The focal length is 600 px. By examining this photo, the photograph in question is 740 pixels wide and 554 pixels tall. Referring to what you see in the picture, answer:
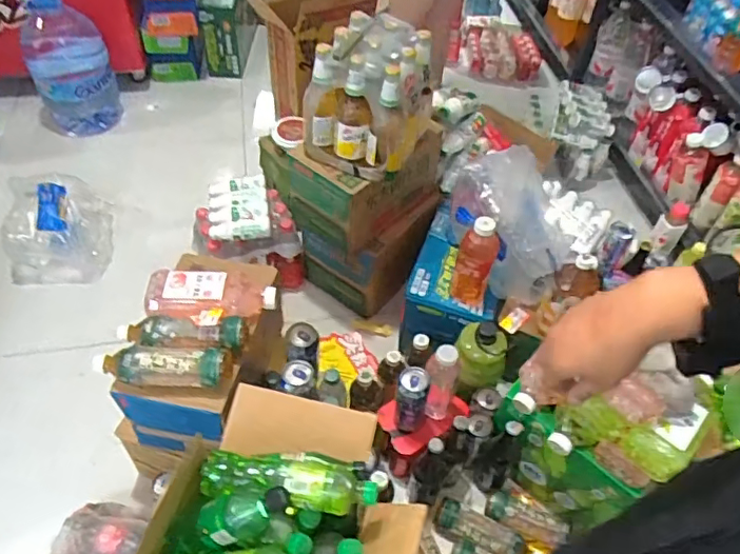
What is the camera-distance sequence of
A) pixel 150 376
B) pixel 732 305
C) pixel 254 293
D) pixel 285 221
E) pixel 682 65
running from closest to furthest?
pixel 732 305 < pixel 150 376 < pixel 254 293 < pixel 285 221 < pixel 682 65

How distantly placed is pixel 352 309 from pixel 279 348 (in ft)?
1.281

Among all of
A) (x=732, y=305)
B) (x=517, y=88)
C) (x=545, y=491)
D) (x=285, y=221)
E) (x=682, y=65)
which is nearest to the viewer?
(x=732, y=305)

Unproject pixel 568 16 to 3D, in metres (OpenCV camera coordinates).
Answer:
(0.706, -0.927, 2.127)

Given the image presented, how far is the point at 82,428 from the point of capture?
1.388 metres

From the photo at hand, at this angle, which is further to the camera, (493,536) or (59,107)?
(59,107)

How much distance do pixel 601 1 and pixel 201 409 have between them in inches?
72.59

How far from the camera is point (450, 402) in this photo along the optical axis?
132.2 cm

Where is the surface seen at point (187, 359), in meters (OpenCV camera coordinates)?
(-0.295, 0.133, 0.965)

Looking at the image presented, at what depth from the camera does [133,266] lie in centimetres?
172.4

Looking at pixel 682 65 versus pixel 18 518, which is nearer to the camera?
pixel 18 518

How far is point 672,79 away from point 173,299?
146.9cm

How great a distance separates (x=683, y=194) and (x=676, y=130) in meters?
0.175

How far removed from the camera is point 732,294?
411 mm

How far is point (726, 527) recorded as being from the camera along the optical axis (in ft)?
1.523

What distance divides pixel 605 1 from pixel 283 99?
112.7cm

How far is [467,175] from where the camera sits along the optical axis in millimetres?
1216

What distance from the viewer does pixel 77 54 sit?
179.2 cm

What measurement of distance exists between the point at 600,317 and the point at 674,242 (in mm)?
1307

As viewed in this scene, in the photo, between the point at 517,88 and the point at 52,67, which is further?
the point at 517,88

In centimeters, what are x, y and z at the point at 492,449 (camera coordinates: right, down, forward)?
(24.7, 34.7, 120.6)

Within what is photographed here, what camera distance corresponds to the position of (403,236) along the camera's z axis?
4.893 feet

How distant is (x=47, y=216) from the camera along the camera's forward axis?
1522 millimetres
